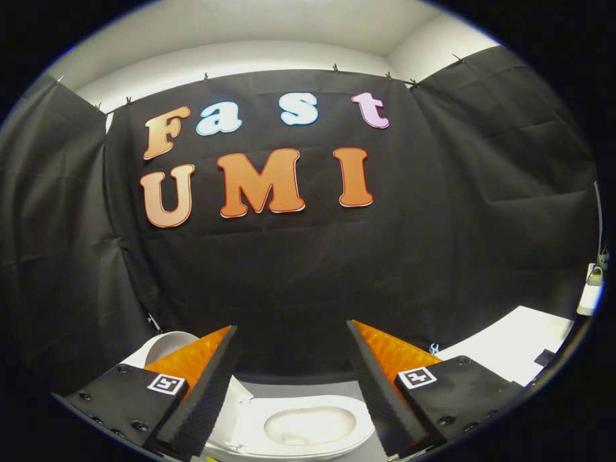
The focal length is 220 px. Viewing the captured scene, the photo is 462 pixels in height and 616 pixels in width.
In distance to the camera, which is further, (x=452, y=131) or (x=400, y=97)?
(x=400, y=97)

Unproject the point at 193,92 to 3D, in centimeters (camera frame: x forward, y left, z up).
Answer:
(99.3, 70.0, 104.0)

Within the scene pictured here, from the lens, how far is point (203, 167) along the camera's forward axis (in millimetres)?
957

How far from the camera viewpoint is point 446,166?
104.7 centimetres

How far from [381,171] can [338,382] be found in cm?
149.7

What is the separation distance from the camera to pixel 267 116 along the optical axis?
101.3 centimetres

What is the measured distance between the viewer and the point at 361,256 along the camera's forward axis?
101.6 centimetres

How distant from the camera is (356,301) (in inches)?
40.12

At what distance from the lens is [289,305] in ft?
3.287

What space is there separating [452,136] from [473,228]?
24.19 inches

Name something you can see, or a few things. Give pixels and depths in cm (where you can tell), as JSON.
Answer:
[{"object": "toilet", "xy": [305, 429]}, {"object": "black cloth wall", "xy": [291, 271], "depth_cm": 99.1}]

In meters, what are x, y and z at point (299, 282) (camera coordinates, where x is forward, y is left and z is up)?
(0.995, 0.039, -0.273)

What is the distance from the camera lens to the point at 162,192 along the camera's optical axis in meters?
0.944

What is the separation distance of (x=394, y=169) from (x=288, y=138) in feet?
1.876

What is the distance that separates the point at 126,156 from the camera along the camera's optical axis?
3.022 ft

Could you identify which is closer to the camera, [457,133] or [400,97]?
[457,133]

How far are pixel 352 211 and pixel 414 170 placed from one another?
46.3 cm
